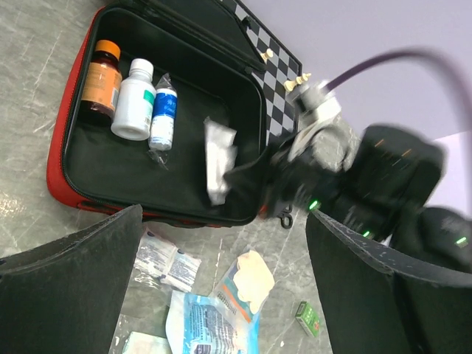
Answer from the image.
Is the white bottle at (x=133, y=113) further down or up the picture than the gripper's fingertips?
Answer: up
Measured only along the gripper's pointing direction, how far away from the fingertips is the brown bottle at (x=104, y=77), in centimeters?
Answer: approx. 21.9 cm
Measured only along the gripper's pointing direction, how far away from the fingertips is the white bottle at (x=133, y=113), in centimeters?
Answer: approx. 20.2 cm
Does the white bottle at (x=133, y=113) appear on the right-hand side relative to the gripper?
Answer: no
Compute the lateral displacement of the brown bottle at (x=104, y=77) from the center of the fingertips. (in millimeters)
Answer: left 149 mm
